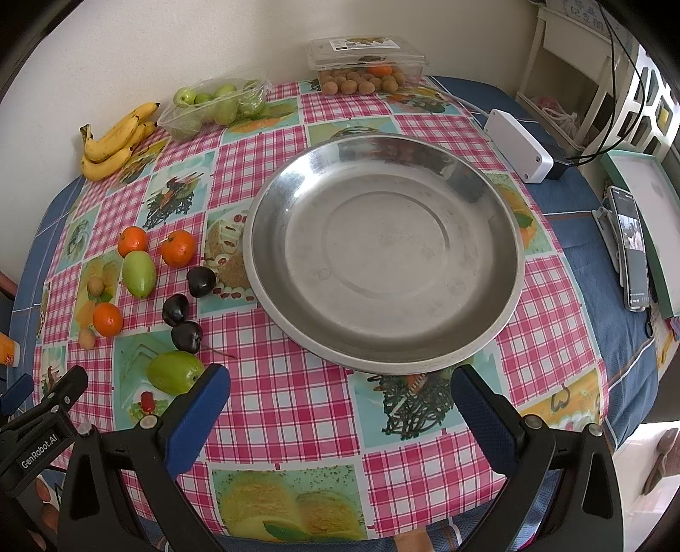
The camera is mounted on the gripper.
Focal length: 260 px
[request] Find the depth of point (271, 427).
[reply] The camera is 0.165 meters from point (271, 427).
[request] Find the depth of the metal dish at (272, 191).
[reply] The camera is 0.214 meters from the metal dish at (272, 191).
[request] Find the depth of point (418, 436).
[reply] The camera is 0.155 meters from point (418, 436).
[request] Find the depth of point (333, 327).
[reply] The camera is 0.188 meters from point (333, 327).
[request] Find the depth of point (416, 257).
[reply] The camera is 0.211 meters from point (416, 257).
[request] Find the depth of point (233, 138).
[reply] The camera is 0.295 meters from point (233, 138).
